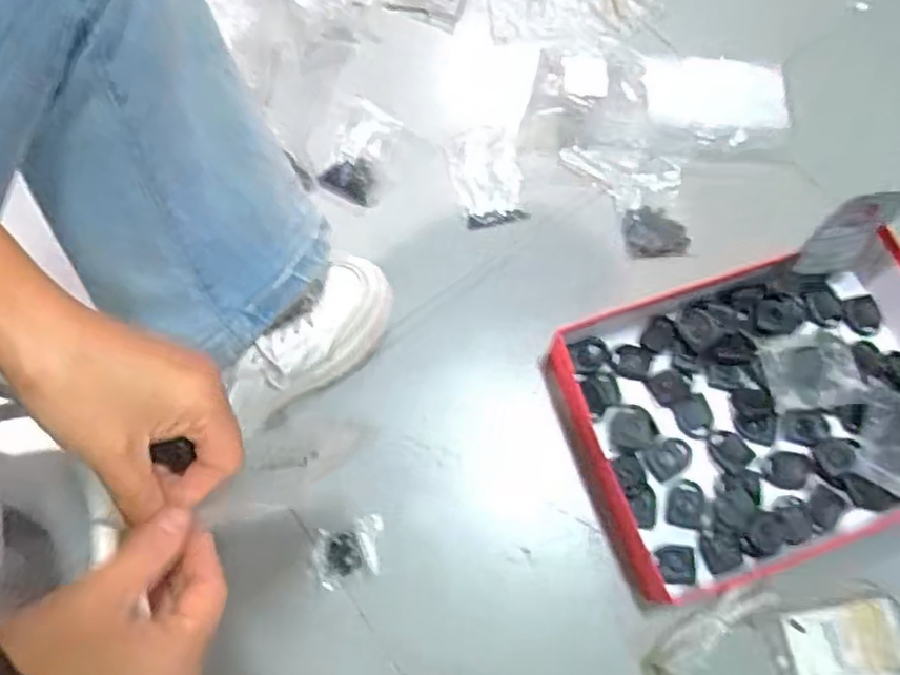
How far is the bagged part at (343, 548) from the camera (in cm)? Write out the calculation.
Edges: (378, 515), (322, 587)
Physical size ≈ 7.5 cm
Size in pixels = sqrt((378 - 322)^2 + (587 - 515)^2) = 91 px
Focal length ≈ 700 px
Distance from the camera = focal length * physical size / size in pixels = 700 * 7.5 / 91 = 57.7 cm
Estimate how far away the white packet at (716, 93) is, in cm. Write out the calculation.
Edges: (646, 91), (786, 94)
Physical size ≈ 14.2 cm
Size in pixels = sqrt((786 - 646)^2 + (94 - 91)^2) = 140 px
Distance from the camera = focal length * physical size / size in pixels = 700 * 14.2 / 140 = 71.0 cm
